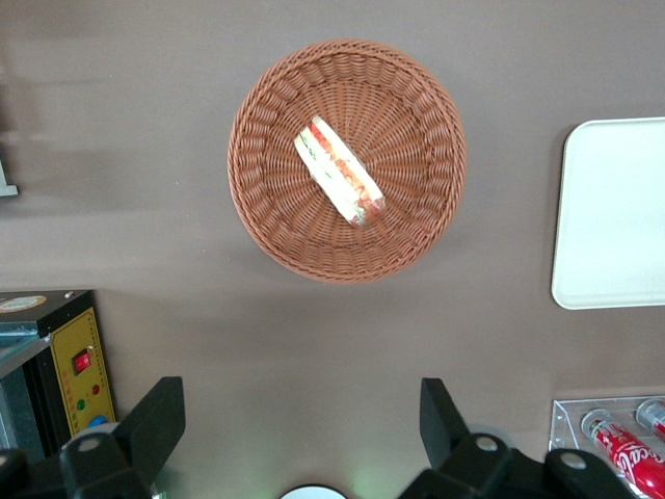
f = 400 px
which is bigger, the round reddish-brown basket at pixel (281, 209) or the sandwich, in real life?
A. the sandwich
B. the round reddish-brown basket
B
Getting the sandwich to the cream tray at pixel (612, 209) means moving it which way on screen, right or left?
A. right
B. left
A
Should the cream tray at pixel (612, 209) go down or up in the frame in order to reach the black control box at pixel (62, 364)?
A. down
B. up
A
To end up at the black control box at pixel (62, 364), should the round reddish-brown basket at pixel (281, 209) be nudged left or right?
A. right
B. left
B
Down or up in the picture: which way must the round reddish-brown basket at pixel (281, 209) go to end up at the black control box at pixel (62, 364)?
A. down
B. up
A
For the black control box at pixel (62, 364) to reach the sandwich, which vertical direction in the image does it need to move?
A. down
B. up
B
